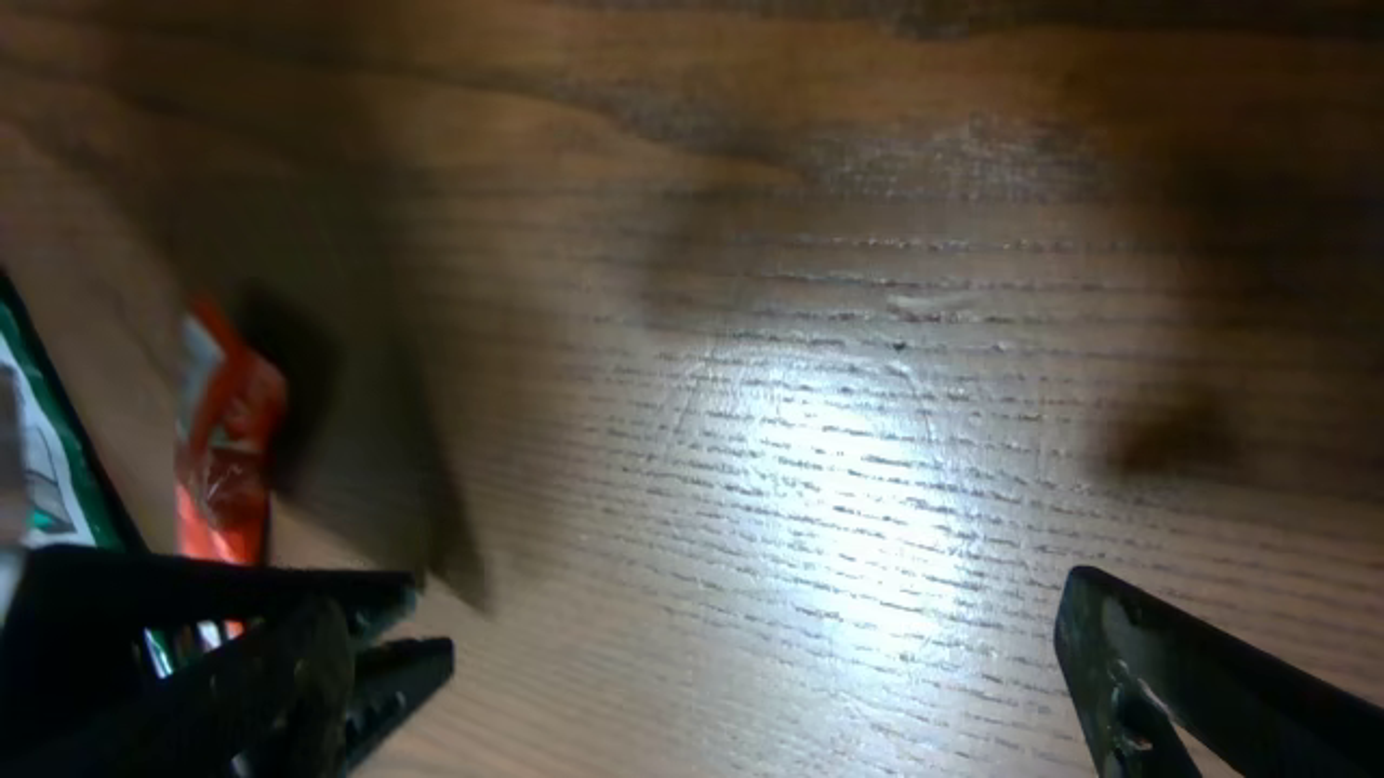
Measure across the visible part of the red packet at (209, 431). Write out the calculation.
Real span ≈ 2.4 cm
Opposite edges: (177, 429), (270, 435)
Apparent span = √((270 - 177)² + (435 - 429)²) = 93 px
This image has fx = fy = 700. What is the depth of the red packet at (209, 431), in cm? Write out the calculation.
Distance = focal length × real span / apparent span = 700 × 2.4 / 93 = 18.1 cm
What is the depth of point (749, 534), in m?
0.139
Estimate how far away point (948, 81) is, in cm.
9.5
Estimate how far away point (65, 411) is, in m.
0.231
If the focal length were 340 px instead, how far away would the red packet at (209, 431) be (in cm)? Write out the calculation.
Distance = focal length × real span / apparent span = 340 × 2.4 / 93 = 8.8 cm
